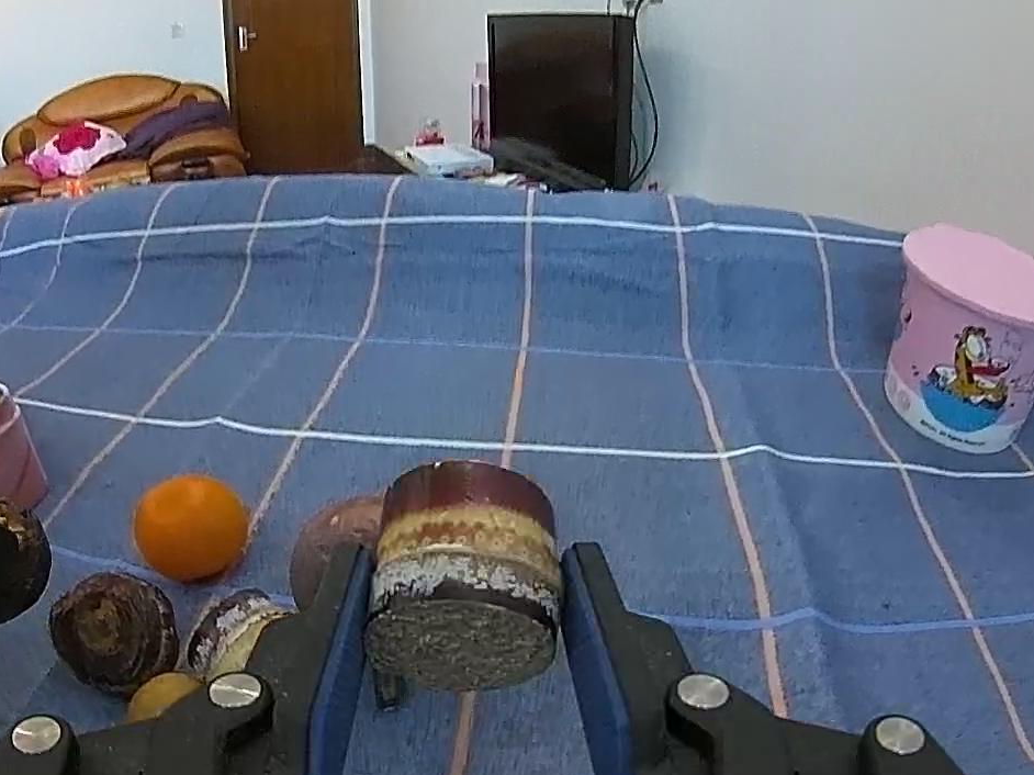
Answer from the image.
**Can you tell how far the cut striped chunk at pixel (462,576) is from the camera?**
about 0.101 metres

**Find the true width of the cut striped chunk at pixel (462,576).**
about 0.031 metres

